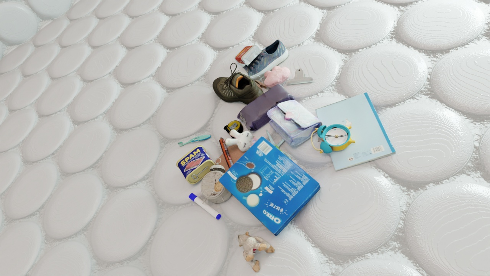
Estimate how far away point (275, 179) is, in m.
1.020
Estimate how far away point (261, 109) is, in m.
1.234
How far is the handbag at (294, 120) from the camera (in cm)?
117.7
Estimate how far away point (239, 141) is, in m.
1.194
